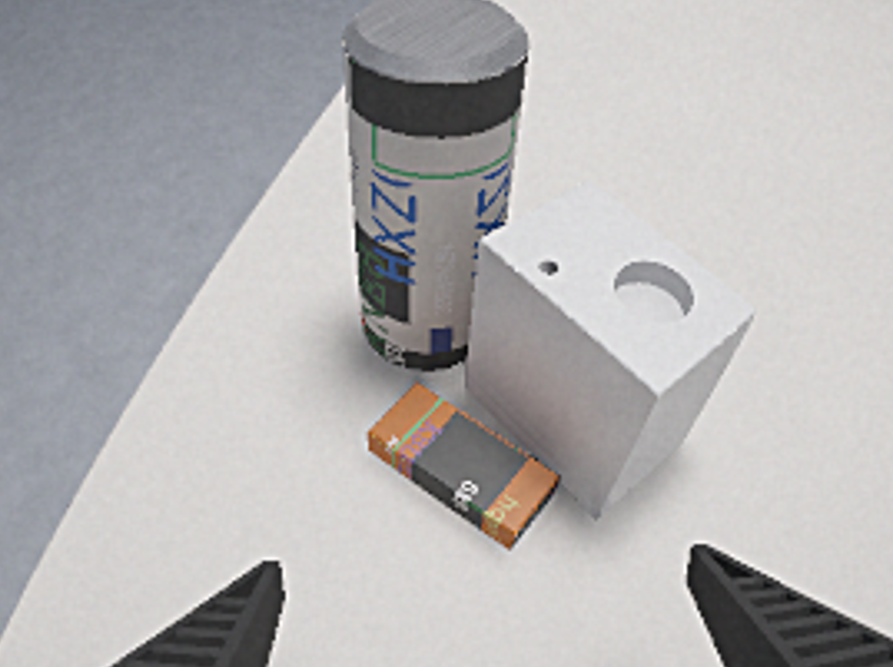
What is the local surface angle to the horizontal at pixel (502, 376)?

roughly 90°

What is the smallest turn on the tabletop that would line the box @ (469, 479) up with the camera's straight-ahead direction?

roughly 55°

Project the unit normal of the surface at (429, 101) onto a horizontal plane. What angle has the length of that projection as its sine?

roughly 90°

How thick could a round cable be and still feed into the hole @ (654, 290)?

roughly 1.0 inches

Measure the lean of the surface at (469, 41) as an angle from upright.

roughly 88°

